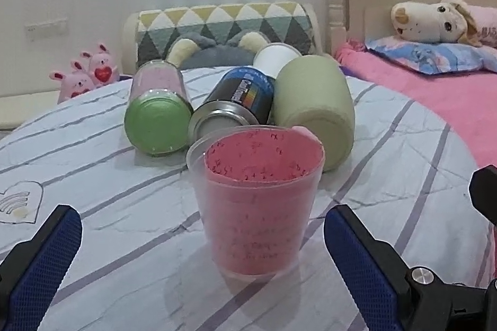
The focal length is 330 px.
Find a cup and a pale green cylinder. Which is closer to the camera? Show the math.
Cup: pixel (255, 203), depth ≈ 14.0 cm
Pale green cylinder: pixel (313, 100), depth ≈ 24.1 cm
Depths: 14.0 < 24.1
Answer: cup
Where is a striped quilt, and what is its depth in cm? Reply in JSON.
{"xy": [112, 193], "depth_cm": 25.0}
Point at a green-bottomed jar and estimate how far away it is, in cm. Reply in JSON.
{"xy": [157, 105], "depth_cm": 29.2}
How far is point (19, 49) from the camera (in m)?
1.43
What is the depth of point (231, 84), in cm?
29.8
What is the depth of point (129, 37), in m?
1.21
